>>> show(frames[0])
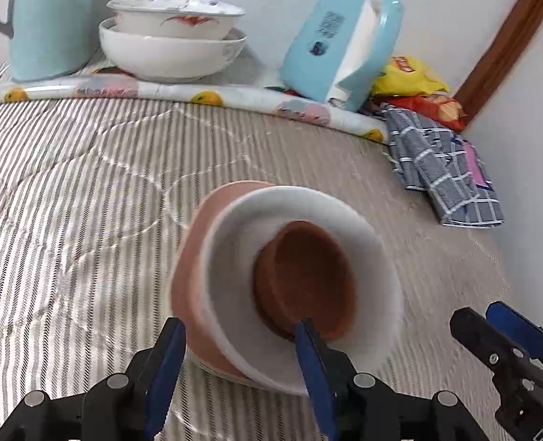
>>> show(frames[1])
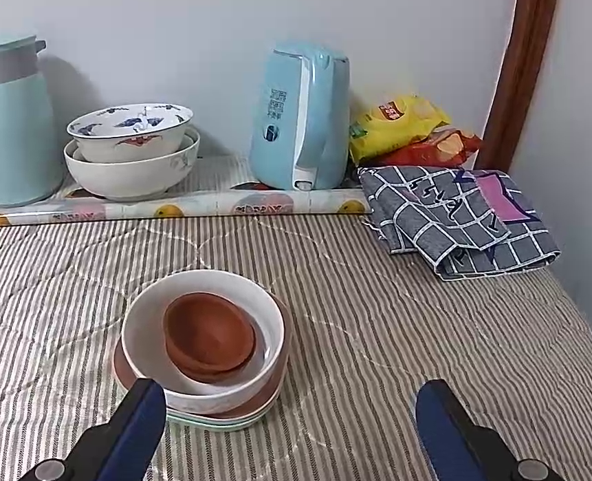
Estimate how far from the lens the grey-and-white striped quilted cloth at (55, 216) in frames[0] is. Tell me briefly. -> Looks like 7.5 inches.
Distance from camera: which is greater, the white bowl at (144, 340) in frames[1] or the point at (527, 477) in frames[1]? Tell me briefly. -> That would be the white bowl at (144, 340) in frames[1].
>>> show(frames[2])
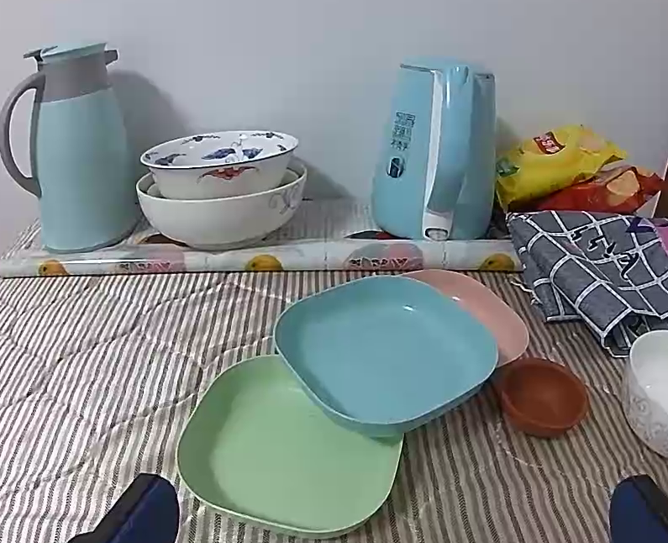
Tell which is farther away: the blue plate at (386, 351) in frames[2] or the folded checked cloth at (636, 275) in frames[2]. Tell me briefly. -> The farther one is the folded checked cloth.
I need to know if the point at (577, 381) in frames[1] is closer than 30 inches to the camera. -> yes
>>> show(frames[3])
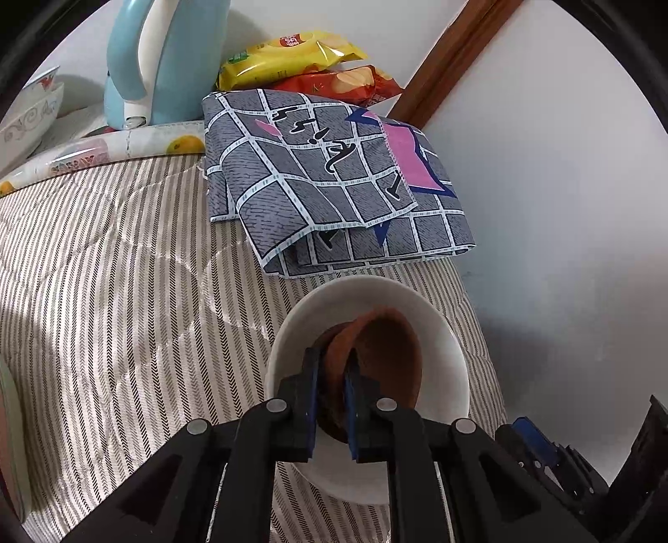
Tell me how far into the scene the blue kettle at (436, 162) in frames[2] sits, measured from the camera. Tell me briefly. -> Depth: 20.6 inches.
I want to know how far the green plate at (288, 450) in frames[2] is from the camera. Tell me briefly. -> About 13.5 inches.
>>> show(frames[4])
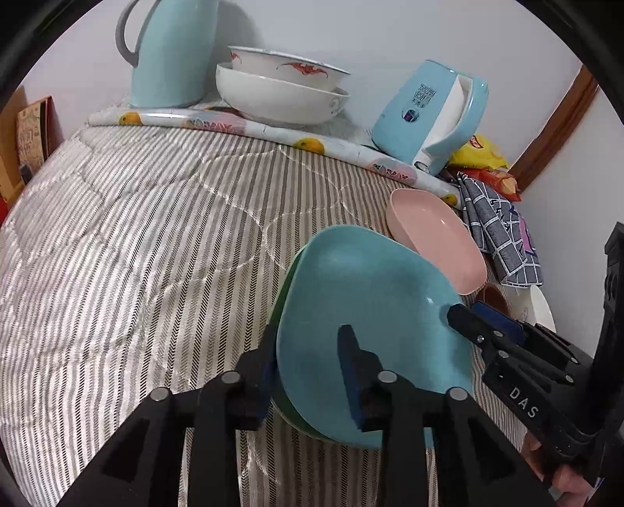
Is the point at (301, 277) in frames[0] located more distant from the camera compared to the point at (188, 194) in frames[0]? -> no
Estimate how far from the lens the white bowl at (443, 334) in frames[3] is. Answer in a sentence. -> The camera is 6.0 inches from the white bowl at (443, 334) in frames[3].
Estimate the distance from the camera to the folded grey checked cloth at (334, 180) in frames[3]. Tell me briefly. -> Depth: 8.1 inches.
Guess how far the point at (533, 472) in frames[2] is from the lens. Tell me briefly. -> Approximately 12.8 inches.
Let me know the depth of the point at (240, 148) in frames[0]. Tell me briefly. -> 12.2 inches.
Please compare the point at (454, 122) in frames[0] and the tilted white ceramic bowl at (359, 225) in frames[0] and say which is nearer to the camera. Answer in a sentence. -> It looks like the tilted white ceramic bowl at (359, 225) in frames[0] is nearer.
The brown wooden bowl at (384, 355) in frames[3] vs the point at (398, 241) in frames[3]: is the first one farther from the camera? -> no
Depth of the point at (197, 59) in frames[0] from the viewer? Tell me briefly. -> Close to 11.2 inches.
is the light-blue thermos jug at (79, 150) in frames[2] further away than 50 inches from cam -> no
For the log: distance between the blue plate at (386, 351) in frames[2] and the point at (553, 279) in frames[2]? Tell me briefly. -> About 7.9 inches.
